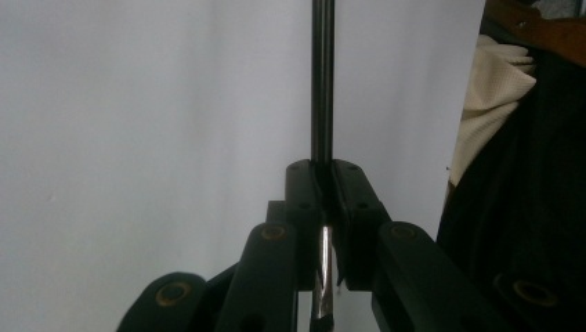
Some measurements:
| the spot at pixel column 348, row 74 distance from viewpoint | 184 millimeters |
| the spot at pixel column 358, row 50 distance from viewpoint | 185 millimeters |
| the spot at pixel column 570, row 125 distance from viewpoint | 240 millimeters |
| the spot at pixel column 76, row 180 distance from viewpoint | 159 millimeters |
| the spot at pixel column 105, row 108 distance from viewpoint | 163 millimeters |
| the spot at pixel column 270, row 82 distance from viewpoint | 177 millimeters |
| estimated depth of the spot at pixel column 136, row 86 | 165 millimeters |
